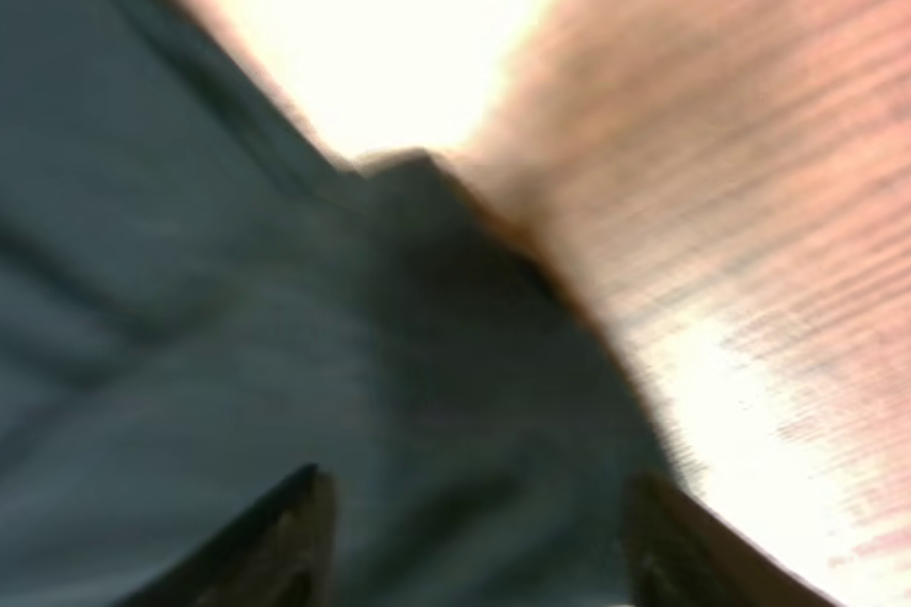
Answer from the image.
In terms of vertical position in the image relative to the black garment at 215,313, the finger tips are further down.
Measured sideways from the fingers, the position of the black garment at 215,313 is 2.7 in to the left.
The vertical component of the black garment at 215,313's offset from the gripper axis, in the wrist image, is 0.1 in up.
